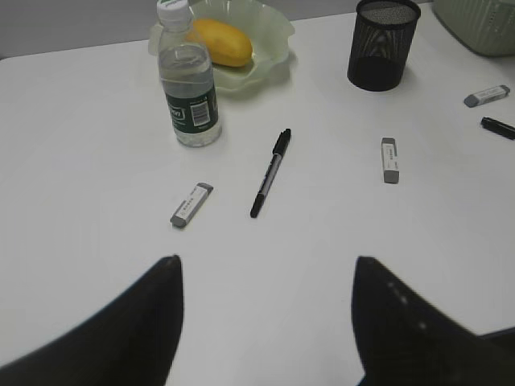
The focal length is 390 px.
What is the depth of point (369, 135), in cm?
50.1
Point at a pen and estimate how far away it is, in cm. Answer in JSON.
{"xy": [279, 149], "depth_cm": 47.9}
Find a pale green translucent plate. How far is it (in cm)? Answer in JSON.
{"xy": [269, 30], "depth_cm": 62.0}
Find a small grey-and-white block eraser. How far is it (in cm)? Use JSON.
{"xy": [389, 148], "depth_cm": 47.1}
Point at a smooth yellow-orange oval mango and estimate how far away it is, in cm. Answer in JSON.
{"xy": [229, 46], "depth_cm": 57.1}
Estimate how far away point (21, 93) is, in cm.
58.8
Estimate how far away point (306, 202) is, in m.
0.435
